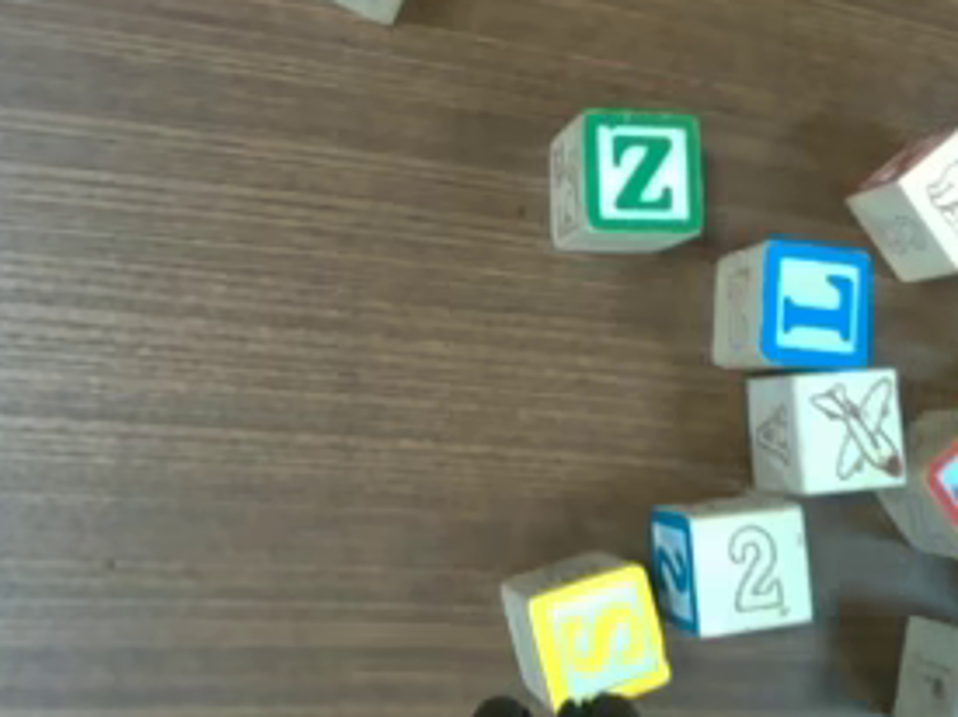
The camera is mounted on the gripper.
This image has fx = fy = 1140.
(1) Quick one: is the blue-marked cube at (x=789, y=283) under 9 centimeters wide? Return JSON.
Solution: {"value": true}
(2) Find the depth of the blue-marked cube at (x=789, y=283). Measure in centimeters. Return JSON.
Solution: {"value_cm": 28.3}
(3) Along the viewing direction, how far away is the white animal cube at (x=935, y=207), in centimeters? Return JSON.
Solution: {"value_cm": 29.5}
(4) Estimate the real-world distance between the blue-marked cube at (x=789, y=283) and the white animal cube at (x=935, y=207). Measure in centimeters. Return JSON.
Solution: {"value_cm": 4.7}
